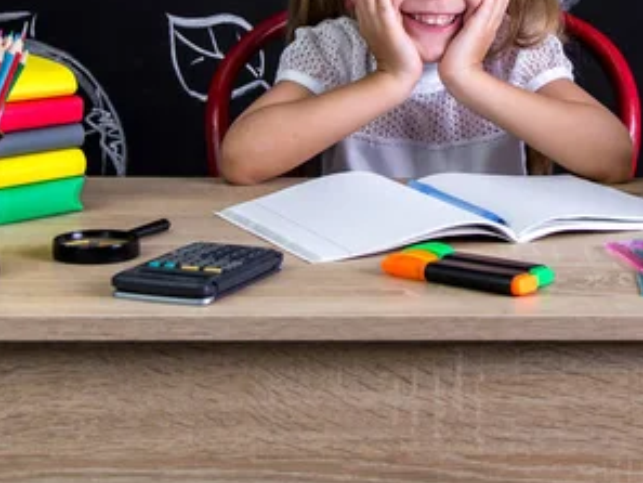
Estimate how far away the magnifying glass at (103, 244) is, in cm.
127.5
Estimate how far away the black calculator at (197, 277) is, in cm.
117.6
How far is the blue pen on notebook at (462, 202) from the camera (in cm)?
145.8
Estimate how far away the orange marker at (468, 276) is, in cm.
119.1
